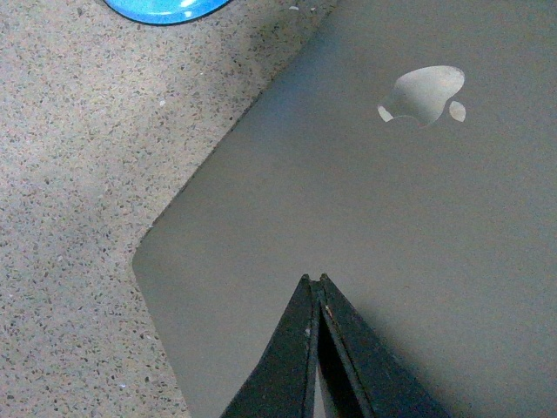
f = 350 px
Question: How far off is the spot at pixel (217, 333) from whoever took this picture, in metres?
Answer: 0.195

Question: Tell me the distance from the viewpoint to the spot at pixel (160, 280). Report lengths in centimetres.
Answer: 20.5

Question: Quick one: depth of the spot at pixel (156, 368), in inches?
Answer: 7.9

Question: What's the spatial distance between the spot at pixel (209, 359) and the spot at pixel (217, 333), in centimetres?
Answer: 1.5

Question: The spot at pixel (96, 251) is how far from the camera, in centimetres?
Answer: 22.0

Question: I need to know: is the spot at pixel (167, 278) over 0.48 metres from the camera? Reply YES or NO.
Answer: NO

